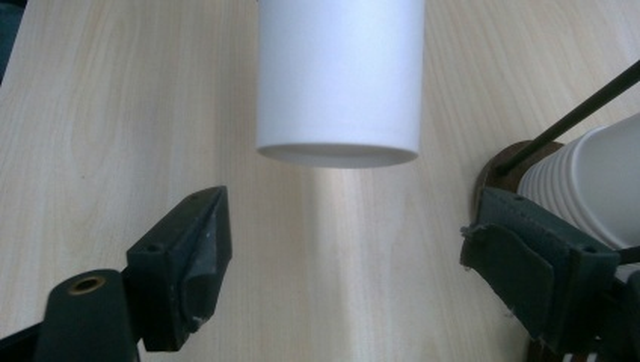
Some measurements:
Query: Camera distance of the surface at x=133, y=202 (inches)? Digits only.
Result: 7.5
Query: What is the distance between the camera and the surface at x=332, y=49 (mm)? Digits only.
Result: 84
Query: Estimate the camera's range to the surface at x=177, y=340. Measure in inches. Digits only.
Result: 2.5
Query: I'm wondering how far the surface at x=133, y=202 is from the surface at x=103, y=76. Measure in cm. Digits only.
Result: 9.4
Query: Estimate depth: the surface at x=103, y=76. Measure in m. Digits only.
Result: 0.216
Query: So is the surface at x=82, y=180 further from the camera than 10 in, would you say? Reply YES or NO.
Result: NO.
